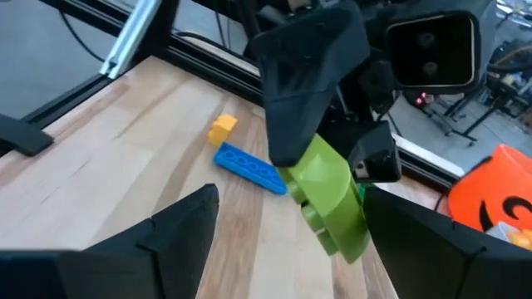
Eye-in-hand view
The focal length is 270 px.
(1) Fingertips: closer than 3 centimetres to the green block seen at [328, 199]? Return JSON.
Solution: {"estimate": true}
